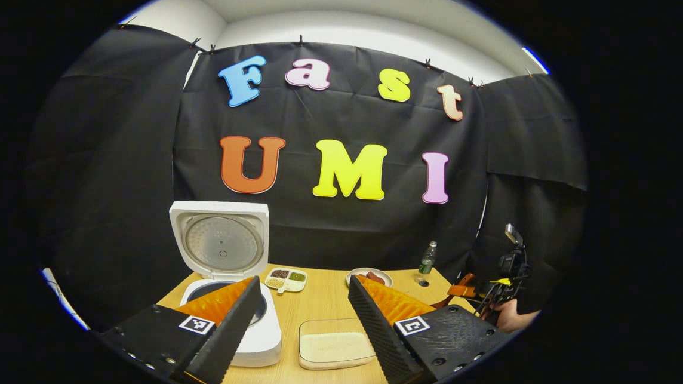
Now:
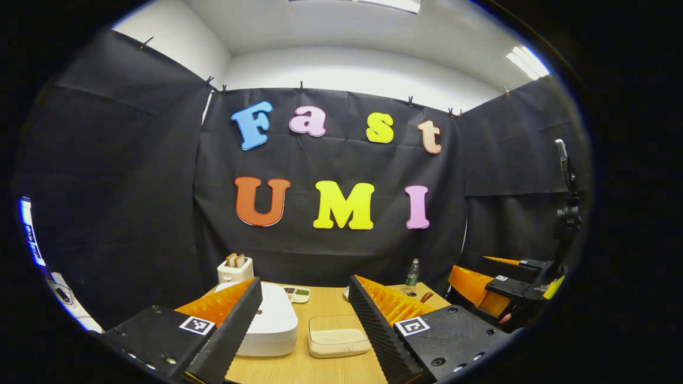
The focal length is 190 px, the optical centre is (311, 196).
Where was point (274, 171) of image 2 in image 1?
[266, 129]
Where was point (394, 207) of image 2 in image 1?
[409, 175]
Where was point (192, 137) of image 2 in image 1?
[173, 99]
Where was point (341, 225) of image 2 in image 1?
[346, 193]
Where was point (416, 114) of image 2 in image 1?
[434, 77]
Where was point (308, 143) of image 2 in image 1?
[309, 97]
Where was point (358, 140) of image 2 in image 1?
[368, 95]
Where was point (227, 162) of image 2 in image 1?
[212, 122]
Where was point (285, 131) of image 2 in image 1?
[280, 84]
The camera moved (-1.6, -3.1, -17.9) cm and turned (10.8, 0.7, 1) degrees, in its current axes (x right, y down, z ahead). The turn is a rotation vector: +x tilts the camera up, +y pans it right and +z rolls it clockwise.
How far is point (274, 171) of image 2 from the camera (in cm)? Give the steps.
Match in image 1: (266, 129)
Lens distortion: too large to triangulate
Depth by eye ≈ 105.6 cm
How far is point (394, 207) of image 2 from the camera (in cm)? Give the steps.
Match in image 1: (409, 175)
Lens distortion: too large to triangulate
Depth by eye ≈ 102.5 cm
